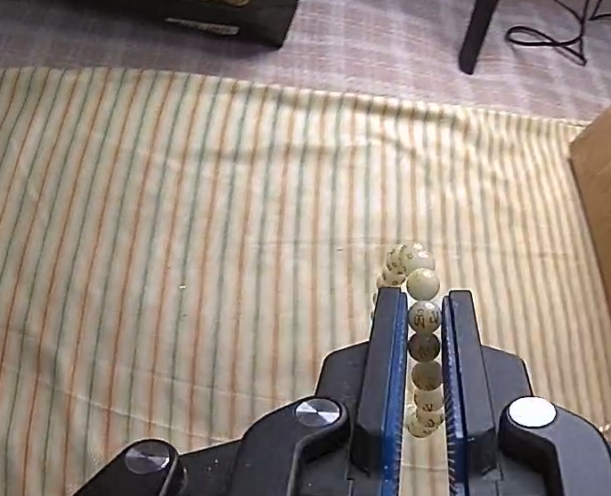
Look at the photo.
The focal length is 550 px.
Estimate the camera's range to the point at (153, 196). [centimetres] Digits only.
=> 27.4
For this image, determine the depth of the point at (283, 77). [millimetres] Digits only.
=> 333
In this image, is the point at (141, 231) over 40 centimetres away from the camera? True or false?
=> False
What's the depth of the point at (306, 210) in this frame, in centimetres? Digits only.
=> 29.3
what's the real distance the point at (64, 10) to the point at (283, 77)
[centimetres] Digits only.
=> 15.6
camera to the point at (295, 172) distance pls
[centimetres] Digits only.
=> 30.1
